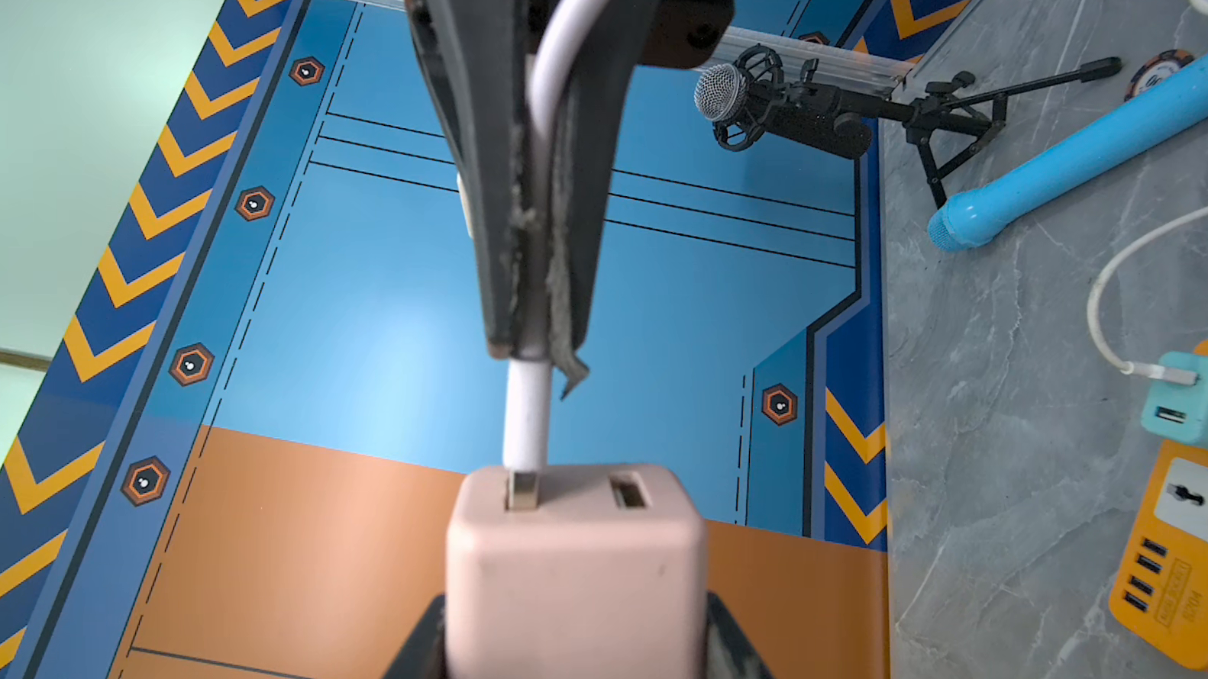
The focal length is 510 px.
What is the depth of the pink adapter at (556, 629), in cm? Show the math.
True span ≈ 3.8 cm
Edges: (446, 629), (703, 629)
Apparent span = 703 − 446 = 257 px
Distance = focal length × true span ÷ apparent span = 510 × 3.8 ÷ 257 = 7.5 cm
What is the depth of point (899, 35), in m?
0.687
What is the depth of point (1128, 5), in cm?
38.3
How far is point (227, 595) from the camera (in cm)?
50.7
